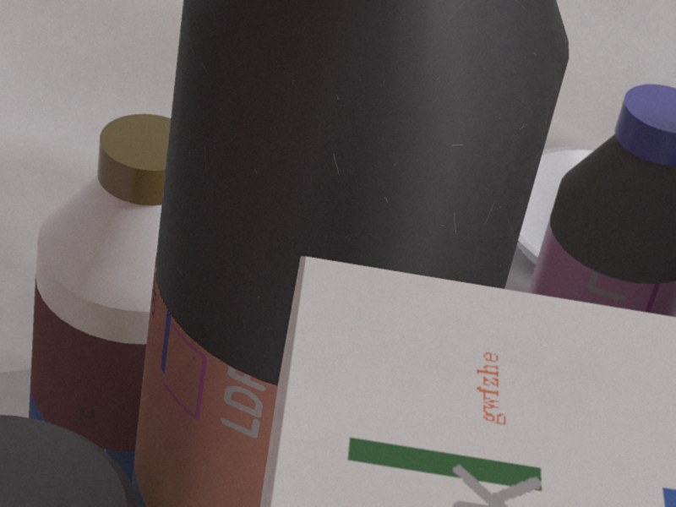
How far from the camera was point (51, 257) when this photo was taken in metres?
0.494

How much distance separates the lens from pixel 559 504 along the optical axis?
210mm

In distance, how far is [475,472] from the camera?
21.3 centimetres

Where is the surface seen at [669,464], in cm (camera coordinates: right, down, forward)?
(4.5, 2.9, 22.0)

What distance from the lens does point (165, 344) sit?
1.302 feet

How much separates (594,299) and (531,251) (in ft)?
0.316

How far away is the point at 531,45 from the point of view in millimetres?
342

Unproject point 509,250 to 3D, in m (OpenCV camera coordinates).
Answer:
(0.041, -0.001, 0.379)

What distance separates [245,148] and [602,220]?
23.4 centimetres

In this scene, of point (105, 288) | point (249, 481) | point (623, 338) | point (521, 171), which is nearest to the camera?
point (623, 338)

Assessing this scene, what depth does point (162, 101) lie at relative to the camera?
746 millimetres

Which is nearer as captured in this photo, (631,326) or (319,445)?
(319,445)

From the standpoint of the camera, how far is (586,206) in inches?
21.79

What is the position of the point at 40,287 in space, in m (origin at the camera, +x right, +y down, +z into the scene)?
(-0.093, 0.011, 0.504)

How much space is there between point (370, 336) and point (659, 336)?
0.045 metres

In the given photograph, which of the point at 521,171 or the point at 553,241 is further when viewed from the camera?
the point at 553,241

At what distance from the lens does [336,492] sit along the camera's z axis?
0.206 m

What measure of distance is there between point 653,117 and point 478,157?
21.2 cm

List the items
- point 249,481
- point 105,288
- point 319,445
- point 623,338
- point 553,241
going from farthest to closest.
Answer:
point 553,241 > point 105,288 > point 249,481 > point 623,338 > point 319,445

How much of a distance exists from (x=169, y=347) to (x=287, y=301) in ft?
0.155

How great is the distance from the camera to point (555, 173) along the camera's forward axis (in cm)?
72.0

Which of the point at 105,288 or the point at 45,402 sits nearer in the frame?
the point at 105,288

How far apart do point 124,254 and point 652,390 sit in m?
0.277
